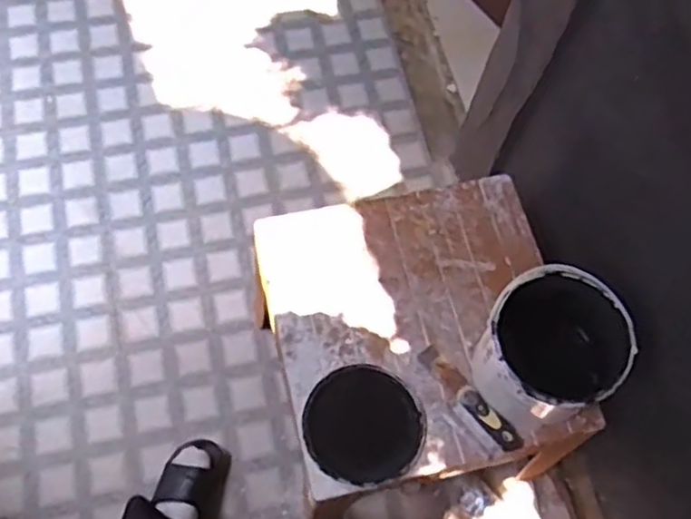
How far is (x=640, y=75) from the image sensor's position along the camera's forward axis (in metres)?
0.961

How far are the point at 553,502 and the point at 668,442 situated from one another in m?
0.448

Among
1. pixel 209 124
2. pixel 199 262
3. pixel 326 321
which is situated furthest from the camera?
pixel 209 124

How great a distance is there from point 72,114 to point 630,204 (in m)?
1.397

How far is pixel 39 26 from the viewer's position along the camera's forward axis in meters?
1.927

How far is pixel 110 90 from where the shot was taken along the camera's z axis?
184.7 cm

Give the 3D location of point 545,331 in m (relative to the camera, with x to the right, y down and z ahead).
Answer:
(0.303, 0.109, 1.054)

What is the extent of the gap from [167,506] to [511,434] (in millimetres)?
719

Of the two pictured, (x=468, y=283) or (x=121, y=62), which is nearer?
(x=468, y=283)

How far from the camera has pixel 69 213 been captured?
5.495 feet

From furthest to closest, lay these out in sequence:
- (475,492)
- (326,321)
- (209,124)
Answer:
(209,124), (475,492), (326,321)

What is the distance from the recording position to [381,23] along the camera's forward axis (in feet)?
6.454

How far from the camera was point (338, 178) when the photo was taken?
5.713 feet

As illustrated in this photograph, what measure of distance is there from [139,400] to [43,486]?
245 mm

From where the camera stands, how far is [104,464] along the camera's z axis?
144.1 cm

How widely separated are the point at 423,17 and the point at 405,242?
1065 millimetres

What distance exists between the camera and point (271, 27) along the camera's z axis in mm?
1949

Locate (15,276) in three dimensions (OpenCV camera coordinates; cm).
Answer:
(-75.7, 3.9, 159.9)

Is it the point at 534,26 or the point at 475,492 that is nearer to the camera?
the point at 534,26

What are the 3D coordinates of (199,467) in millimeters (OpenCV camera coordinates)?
(-289, 413, 1382)

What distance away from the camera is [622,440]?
4.112 ft

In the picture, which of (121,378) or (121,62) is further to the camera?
(121,62)

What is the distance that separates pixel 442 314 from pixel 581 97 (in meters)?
0.413
